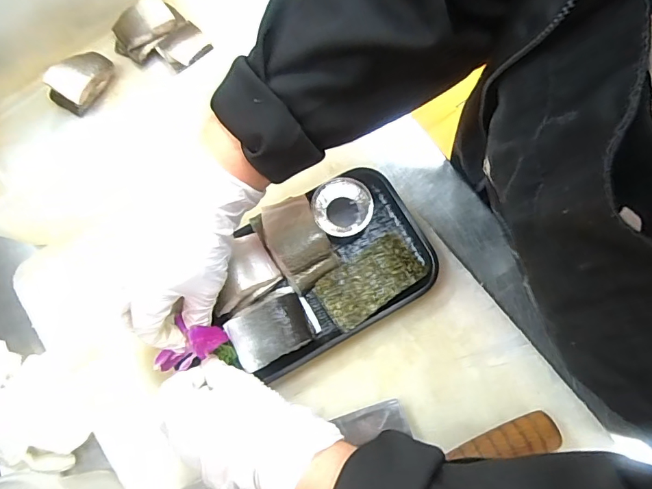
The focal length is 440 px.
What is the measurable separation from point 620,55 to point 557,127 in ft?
0.104

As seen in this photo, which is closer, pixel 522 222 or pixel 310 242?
pixel 522 222

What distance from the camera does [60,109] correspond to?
0.486m

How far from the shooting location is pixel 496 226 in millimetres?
434

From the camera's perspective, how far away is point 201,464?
0.288 meters

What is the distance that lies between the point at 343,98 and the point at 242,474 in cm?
24.5

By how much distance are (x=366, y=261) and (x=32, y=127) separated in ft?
1.319

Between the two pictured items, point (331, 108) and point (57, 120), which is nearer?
point (331, 108)

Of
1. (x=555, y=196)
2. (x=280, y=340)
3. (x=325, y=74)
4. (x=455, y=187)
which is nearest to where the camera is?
(x=555, y=196)

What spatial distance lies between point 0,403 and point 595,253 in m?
0.441

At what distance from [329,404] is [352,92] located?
0.257 meters

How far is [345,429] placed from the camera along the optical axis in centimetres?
36.5

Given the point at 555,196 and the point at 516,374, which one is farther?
the point at 516,374

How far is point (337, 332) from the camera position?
0.377 m

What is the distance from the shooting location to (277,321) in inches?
14.17

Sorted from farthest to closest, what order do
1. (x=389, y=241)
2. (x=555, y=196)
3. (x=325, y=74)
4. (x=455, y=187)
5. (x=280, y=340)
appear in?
(x=455, y=187) → (x=389, y=241) → (x=280, y=340) → (x=325, y=74) → (x=555, y=196)

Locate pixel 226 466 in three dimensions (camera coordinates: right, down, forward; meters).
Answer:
(-0.063, 0.140, 0.279)

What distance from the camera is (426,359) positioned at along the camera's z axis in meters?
0.387

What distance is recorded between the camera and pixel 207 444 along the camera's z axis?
0.294m

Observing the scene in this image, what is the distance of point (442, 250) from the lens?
41.1 cm

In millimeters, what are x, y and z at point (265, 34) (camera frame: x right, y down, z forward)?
(-38, -131, 275)

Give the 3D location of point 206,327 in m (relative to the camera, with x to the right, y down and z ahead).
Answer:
(-0.094, 0.066, 0.348)

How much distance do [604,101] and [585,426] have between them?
1.002ft
